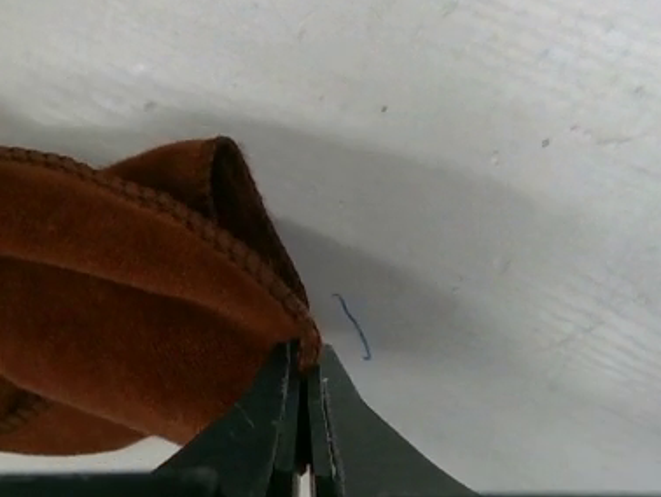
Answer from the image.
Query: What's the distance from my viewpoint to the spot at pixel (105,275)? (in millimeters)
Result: approximately 173mm
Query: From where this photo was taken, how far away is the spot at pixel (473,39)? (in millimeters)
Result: approximately 193mm
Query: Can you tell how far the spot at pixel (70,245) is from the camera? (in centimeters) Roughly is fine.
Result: approximately 17cm
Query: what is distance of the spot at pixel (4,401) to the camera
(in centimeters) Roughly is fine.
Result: approximately 24cm
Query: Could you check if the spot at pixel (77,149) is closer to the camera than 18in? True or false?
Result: true
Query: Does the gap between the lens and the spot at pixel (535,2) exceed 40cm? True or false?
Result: false
